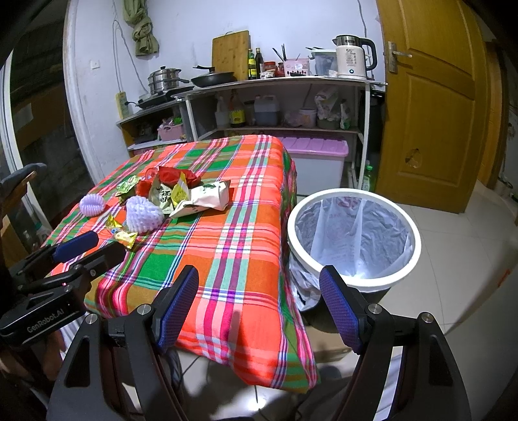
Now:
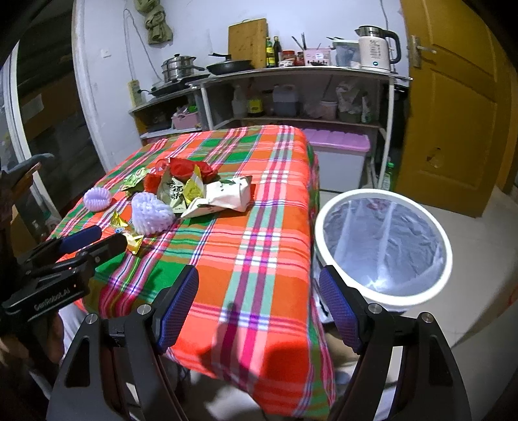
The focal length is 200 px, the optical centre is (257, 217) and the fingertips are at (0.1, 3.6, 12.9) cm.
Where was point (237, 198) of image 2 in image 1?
[217, 198]
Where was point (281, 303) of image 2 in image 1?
[254, 281]
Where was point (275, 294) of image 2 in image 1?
[248, 274]
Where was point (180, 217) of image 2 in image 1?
[169, 217]
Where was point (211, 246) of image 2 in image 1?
[195, 239]
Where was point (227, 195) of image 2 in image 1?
[208, 196]
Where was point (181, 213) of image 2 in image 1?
[169, 213]
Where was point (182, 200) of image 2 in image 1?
[170, 203]
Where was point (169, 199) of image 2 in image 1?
[159, 202]
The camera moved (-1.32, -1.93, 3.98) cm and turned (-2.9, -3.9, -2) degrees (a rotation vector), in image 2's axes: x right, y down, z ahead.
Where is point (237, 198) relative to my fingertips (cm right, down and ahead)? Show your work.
Match in image 1: (217, 198)
Lens distortion: small
With the camera's turn undone = (217, 198) rotated by (2.9, 3.9, 2) degrees = (232, 187)
Parallax in y = 187 − 198 = -11 px
Pixels from centre = 187 − 217 = -30 px
Depth = (focal length × move down − pixels from centre × move ahead) ÷ parallax = (200 × (-1.93) − (-30) × 3.98) ÷ (-11) = (-386 − (-119.4)) ÷ (-11) = -266.6 ÷ (-11) = 24.2 cm
Right of the camera = (x − centre x) × depth ÷ focal length = (237 − 257) × 24.2 ÷ 200 = -2.4 cm
Down from the camera = (y − centre y) × depth ÷ focal length = (198 − 217) × 24.2 ÷ 200 = -2.3 cm
From the fingertips = (right, down, depth) − fingertips = (-2.4, -2.3, 24.2) − (0.1, 3.6, 12.9) = (-2.5, -5.9, 11.3) cm
Would closing now pinch that exact spot? no
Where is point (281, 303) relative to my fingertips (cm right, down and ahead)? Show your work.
Match in image 1: (254, 281)
Lens distortion: too large to triangulate
Depth by eye ≈ 16.4 cm
Right of the camera ≈ 2.1 cm
Down from the camera ≈ 7.6 cm
From the fingertips = (right, down, depth) − fingertips = (2.1, 7.6, 16.4) − (0.1, 3.6, 12.9) = (2.0, 4.0, 3.5) cm
Would closing now pinch that exact spot? no
